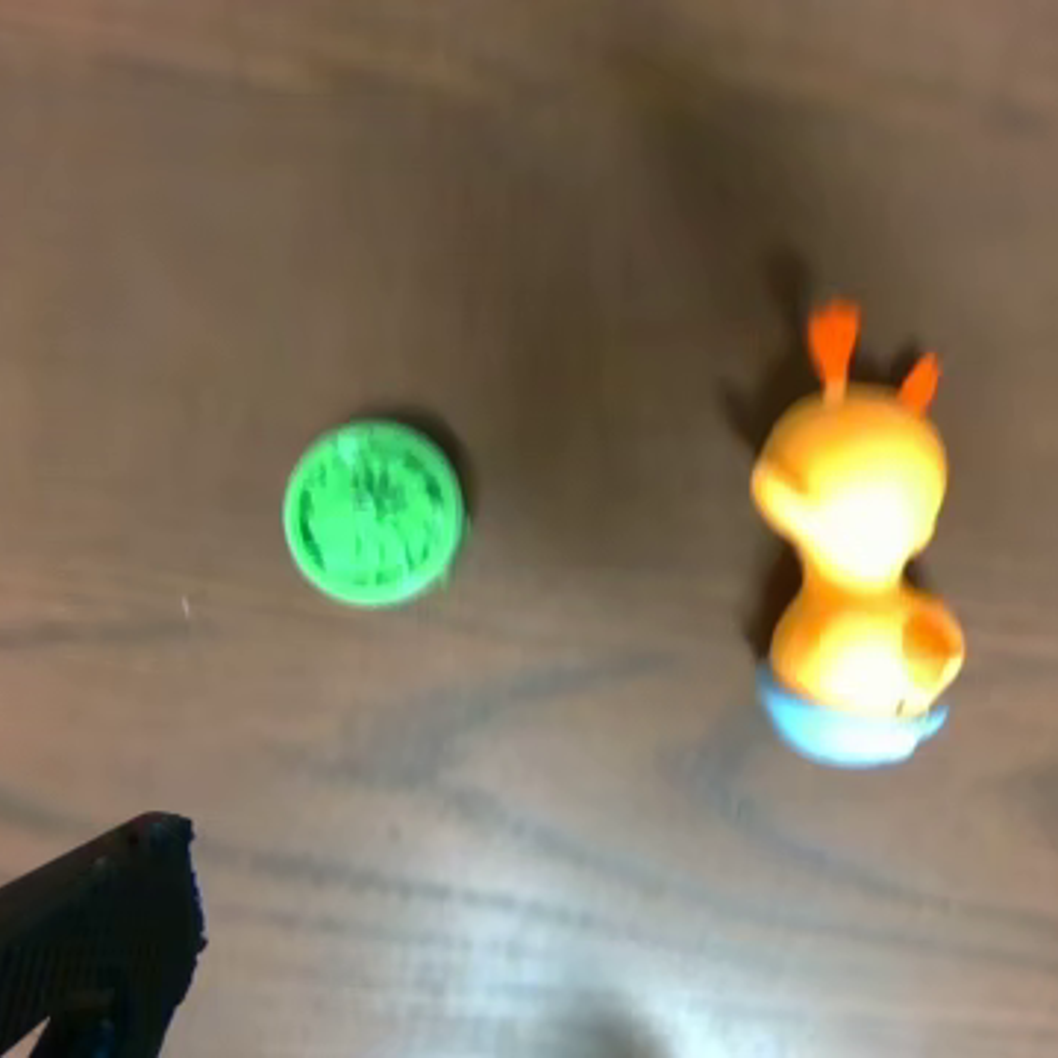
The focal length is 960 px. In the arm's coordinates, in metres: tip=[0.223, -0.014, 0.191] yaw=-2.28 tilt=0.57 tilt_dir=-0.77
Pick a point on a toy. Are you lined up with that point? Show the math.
Toy: pixel (856, 674)
Going straight down, the gripper lands at: (611, 712)
Gap right in the image ≈ 0.063 m
Gap up in the image ≈ 0.014 m
Image right, in the arm's axes = (cos(yaw), sin(yaw)) = (cos(-2.28), sin(-2.28)) = (-0.651, -0.759)
Image up, in the arm's axes = (-sin(yaw), cos(yaw)) = (0.759, -0.651)
Move = gap right * image right + gap up * image up = 0.063 * (-0.651, -0.759) + 0.014 * (0.759, -0.651) = (-0.030, -0.057) m
Goal = tip + move = (0.223, -0.014) + (-0.030, -0.057) = (0.193, -0.071) m
Distance to move = sqrt((-0.030)^2 + (-0.057)^2) = 0.064 m
Lined up (within 0.02 m)? 0.064 >= 0.02, so no
